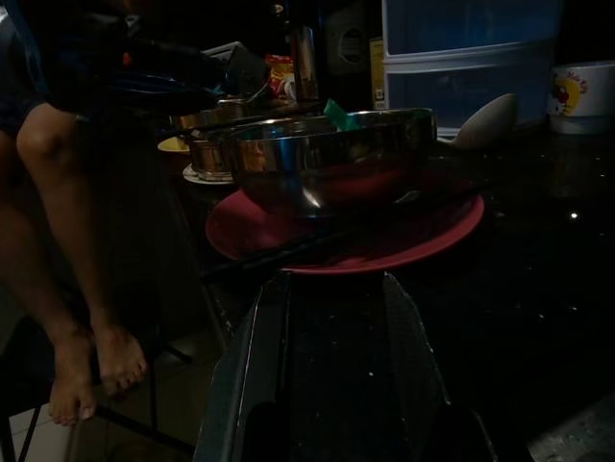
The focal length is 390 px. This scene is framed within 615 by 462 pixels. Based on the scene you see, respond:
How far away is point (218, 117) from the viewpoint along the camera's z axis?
2.073 ft

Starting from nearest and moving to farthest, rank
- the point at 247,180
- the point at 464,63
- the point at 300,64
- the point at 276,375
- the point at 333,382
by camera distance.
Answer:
the point at 276,375, the point at 333,382, the point at 247,180, the point at 464,63, the point at 300,64

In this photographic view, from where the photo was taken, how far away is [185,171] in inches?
21.31

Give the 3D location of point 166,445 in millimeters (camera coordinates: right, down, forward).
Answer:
(-378, 596, 1032)

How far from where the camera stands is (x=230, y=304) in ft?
0.708

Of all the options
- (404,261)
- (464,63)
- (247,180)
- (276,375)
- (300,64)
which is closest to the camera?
(276,375)

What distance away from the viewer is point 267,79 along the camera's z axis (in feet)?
3.864

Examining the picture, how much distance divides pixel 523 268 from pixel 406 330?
6.68 inches

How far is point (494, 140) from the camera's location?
1.495 feet

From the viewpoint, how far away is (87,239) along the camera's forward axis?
0.870 meters

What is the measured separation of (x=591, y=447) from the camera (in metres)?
0.130

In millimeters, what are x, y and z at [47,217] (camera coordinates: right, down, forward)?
(-579, -11, 860)

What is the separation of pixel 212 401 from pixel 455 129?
522 mm

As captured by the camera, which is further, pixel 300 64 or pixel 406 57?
pixel 300 64

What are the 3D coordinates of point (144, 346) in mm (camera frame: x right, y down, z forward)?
(-411, 314, 974)

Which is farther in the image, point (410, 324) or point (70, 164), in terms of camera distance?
point (70, 164)

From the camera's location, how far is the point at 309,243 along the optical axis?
0.237m

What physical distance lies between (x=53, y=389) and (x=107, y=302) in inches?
8.09

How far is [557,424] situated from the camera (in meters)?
0.136

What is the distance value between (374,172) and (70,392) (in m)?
0.906

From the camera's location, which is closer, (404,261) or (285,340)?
(285,340)

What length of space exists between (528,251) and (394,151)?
105 mm

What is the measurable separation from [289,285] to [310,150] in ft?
0.505
